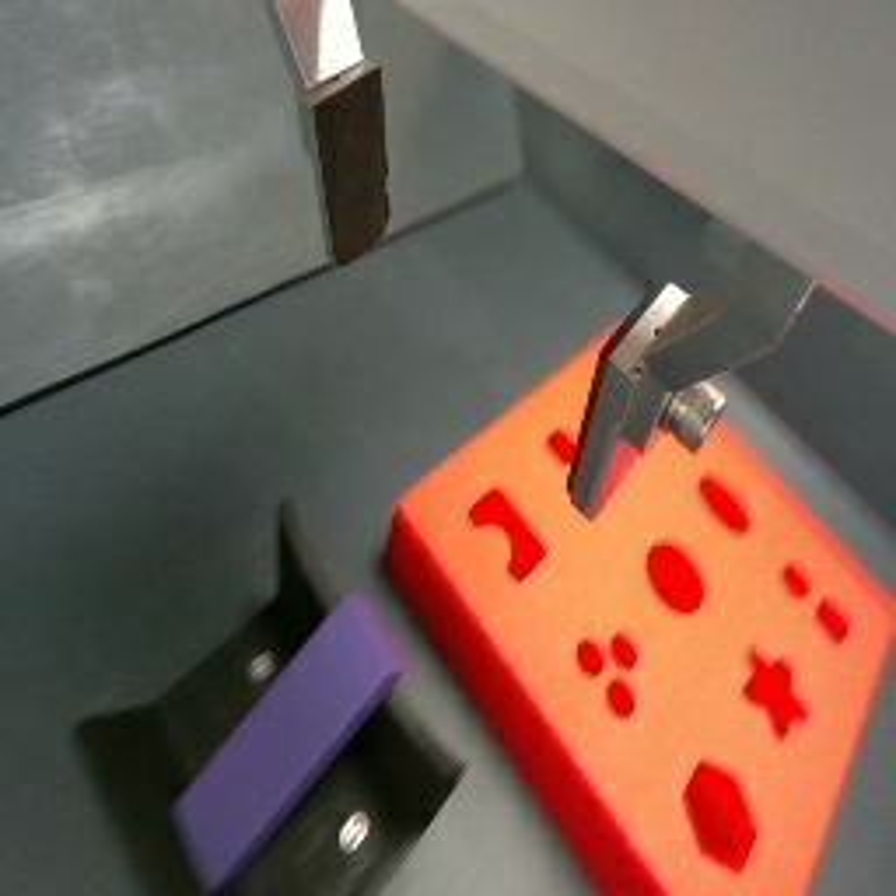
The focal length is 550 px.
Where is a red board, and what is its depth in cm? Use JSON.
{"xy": [684, 677], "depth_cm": 28.4}
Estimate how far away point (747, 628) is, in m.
0.31
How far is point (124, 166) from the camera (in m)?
0.35
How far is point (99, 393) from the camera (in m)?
0.34
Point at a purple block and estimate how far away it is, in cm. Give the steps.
Location: (351, 663)
Edge pixels: (249, 716), (317, 771)
Apparent size = sqrt((317 - 249)^2 + (771 - 716)^2) = 87 px
Real size ≈ 3.4 cm
Depth = focal length * real size / apparent size = 550 * 3.4 / 87 = 21.5 cm
